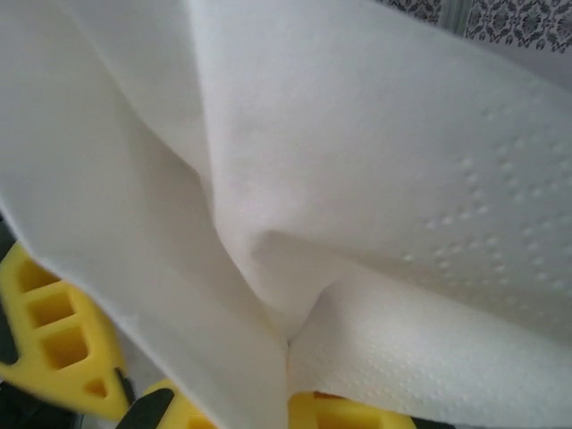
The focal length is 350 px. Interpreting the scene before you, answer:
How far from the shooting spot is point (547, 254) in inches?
2.18

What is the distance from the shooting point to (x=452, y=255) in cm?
6.0

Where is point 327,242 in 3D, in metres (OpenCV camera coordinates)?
(0.008, 0.005, 0.066)

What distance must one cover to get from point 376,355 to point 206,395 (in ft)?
0.108

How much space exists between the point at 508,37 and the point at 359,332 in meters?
0.699

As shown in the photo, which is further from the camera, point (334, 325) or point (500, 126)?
point (334, 325)

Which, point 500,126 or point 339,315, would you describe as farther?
point 339,315

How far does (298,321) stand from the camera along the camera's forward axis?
7.5 cm

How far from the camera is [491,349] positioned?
0.217ft

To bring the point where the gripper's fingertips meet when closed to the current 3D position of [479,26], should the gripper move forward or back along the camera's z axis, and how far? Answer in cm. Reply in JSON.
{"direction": "forward", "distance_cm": 53.4}

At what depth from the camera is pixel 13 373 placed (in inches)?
3.84

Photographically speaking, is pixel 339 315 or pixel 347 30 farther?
pixel 339 315

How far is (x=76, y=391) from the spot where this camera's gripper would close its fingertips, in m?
0.064

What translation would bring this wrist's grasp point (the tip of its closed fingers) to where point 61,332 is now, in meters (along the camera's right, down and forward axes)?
(-0.068, -0.001, 0.011)

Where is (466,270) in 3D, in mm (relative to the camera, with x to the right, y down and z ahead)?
(32, 9, 61)

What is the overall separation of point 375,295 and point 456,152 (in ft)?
0.102

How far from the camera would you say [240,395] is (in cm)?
6.3

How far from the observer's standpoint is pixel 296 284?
0.234 feet

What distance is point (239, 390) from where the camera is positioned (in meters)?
0.063

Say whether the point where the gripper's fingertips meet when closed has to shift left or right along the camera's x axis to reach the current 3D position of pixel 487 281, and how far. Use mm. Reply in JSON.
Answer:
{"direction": "right", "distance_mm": 35}

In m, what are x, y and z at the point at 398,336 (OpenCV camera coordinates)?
(0.022, 0.023, 0.069)

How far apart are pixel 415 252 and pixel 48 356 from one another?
107 mm

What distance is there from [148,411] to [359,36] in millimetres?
68

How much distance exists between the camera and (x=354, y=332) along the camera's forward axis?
0.233 ft
